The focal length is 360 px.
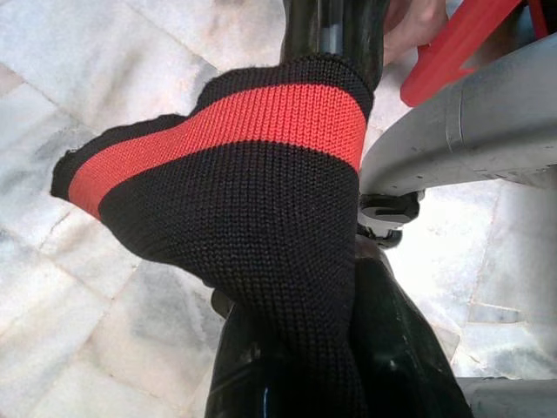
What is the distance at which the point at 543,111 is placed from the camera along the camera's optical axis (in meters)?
0.238

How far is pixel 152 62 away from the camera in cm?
86.6

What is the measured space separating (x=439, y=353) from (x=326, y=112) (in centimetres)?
4.7

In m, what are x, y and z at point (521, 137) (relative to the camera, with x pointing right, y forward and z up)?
(0.172, 0.255, 0.051)

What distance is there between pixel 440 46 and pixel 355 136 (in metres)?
0.917

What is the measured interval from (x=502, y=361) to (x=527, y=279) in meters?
0.205

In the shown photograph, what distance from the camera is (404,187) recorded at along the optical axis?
407 mm

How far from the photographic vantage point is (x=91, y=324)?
2.365 ft

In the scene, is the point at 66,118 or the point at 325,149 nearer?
the point at 325,149

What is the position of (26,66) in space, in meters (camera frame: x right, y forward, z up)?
(-0.606, 0.841, 0.337)

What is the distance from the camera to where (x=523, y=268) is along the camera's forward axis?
857 mm

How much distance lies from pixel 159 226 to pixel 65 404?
32.71 inches

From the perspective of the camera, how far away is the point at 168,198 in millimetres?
64

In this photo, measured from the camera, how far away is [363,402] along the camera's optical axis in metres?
0.058

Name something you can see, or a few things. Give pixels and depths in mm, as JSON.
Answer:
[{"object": "red-striped collar", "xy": [261, 122], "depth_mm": 63}]

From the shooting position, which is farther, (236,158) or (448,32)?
(448,32)

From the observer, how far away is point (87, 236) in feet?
2.487

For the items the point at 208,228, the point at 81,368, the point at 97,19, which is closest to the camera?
the point at 208,228
